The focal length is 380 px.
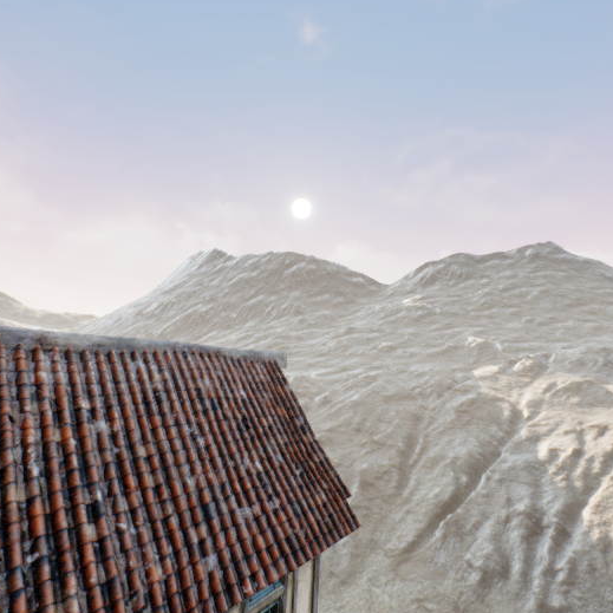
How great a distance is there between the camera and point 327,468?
768 cm

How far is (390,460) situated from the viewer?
32370mm

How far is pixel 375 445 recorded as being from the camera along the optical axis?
3474 centimetres

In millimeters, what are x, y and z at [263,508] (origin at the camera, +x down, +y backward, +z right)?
(3079, -5931, -651)

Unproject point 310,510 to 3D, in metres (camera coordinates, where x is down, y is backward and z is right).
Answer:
(3.46, -6.60, 0.06)

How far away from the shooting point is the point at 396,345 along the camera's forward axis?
2478 inches

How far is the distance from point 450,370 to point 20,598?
171 ft

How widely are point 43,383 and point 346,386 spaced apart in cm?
4326

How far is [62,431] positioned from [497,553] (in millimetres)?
25859

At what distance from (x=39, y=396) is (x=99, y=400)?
72cm

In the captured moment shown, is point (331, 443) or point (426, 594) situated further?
point (331, 443)

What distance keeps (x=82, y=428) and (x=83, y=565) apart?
1.50 meters

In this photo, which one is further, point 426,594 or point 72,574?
point 426,594

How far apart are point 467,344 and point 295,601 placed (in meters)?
58.2

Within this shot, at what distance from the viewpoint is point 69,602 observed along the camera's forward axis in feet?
11.8

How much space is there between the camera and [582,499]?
83.6 ft

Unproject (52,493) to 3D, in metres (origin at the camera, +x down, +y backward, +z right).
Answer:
(1.98, -4.10, -2.70)

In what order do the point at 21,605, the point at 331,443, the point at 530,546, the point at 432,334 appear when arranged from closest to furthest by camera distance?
the point at 21,605 < the point at 530,546 < the point at 331,443 < the point at 432,334

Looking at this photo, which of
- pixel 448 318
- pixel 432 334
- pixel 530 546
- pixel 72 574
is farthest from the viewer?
pixel 448 318

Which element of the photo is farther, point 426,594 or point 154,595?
point 426,594

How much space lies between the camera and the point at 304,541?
598 cm

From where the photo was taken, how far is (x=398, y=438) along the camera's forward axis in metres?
35.2

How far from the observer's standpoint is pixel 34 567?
3.60 metres
